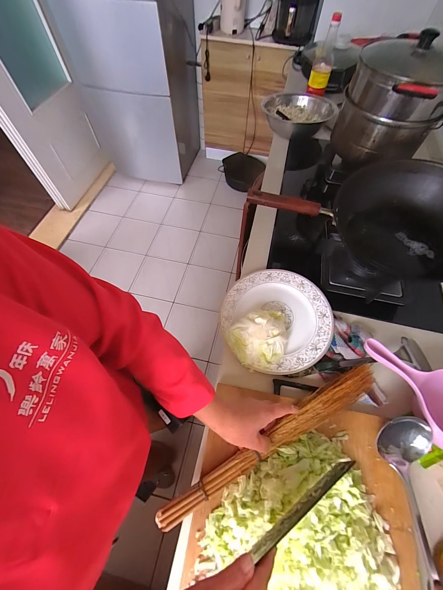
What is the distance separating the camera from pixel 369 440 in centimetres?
43.4

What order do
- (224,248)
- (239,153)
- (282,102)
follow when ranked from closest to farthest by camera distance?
(282,102), (224,248), (239,153)

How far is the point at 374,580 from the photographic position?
339mm

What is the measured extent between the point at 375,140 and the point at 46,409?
910 millimetres

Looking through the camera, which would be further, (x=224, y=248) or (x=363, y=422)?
(x=224, y=248)

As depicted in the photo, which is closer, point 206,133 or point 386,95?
point 386,95

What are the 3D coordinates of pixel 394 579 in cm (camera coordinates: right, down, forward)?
(24.9, 41.0, 34.4)

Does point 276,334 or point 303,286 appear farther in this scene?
point 303,286

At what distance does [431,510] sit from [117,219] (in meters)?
2.112

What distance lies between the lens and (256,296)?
0.584 meters

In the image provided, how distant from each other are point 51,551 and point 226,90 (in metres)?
2.422

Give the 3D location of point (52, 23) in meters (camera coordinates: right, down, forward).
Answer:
(-0.979, -1.568, 1.379)

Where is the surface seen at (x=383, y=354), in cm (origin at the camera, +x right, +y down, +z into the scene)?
(30.1, 11.1, 44.4)

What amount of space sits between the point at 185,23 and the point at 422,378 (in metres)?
2.603

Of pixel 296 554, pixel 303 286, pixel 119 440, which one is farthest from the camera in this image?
pixel 303 286

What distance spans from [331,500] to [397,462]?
145mm

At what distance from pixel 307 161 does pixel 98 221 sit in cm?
163.6

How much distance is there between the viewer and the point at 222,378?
507mm

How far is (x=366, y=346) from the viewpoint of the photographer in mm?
456

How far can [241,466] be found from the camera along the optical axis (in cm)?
39.0

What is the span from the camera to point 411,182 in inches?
22.59

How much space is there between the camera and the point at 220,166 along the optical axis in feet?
7.183

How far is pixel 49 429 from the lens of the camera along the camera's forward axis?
18.7 centimetres
